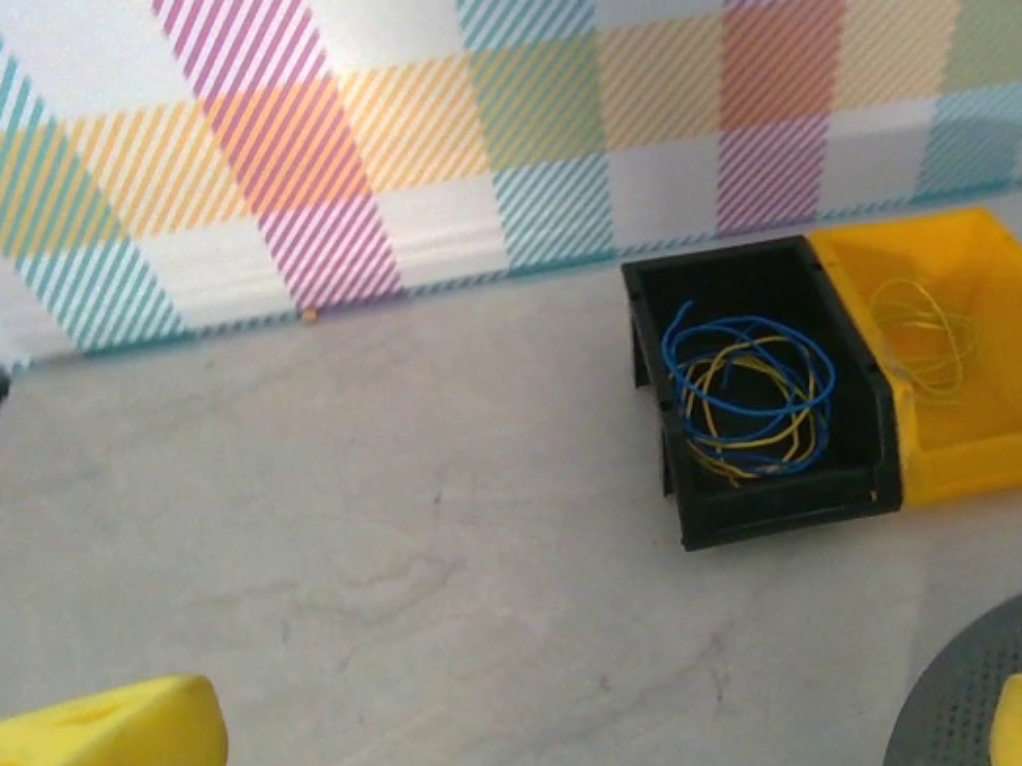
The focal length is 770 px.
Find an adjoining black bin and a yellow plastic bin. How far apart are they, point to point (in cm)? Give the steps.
Adjoining black bin: pixel (775, 279), depth: about 49.4 cm
Yellow plastic bin: pixel (995, 367), depth: about 48.6 cm
Gap across the image: about 15.1 cm
Depth gap = 49.4 - 48.6 = 0.8 cm
Distance = sqrt(gap across the image^2 + depth gap^2) = sqrt(15.1^2 + 0.8^2) = 15.1 cm
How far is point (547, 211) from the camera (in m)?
0.598
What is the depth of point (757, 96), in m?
0.562
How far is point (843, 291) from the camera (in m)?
0.451
